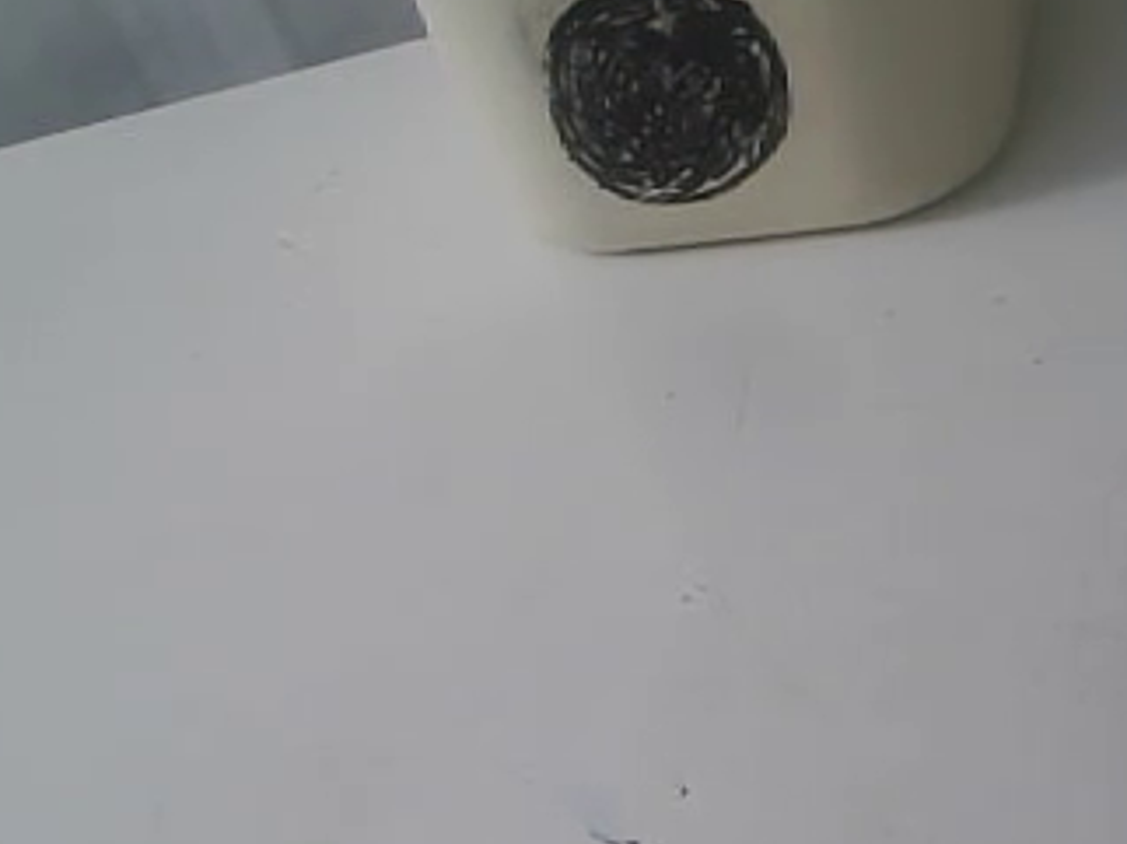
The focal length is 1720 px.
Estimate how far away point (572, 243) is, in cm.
50.7
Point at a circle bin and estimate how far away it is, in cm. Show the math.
Location: (733, 61)
Endpoints: (453, 70), (1020, 70)
Size in pixels = 1020 - 453 = 567 px
Actual size ≈ 15.5 cm
Depth = focal length × actual size / size in pixels = 1720 × 15.5 / 567 = 47.0 cm
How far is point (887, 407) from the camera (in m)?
0.42
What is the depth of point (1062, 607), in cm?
34.8
